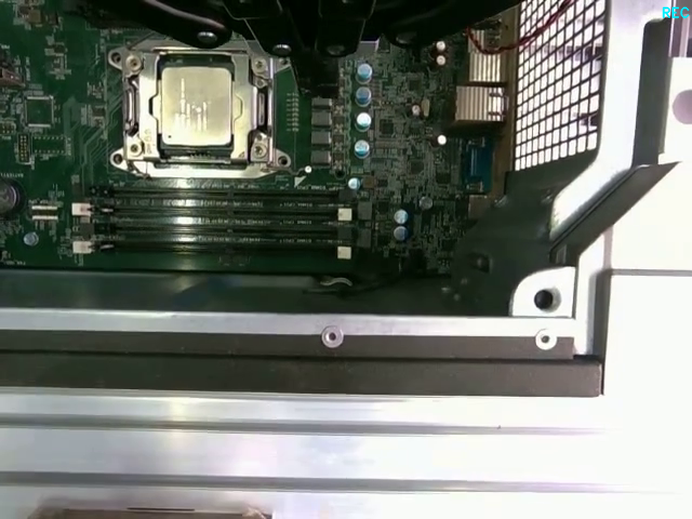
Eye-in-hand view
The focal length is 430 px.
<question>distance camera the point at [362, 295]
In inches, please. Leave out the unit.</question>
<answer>8</answer>
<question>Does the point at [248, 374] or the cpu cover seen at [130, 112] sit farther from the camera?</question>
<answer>cpu cover seen at [130, 112]</answer>
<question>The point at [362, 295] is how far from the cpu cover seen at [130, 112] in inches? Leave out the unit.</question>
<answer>6</answer>
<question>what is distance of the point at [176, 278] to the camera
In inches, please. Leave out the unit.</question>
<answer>9</answer>
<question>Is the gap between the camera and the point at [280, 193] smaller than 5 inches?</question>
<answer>No</answer>
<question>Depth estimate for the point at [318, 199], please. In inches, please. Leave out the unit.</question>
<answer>10</answer>
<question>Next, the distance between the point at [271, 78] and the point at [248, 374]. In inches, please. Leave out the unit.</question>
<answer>7</answer>
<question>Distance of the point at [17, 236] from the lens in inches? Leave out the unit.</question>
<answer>10</answer>
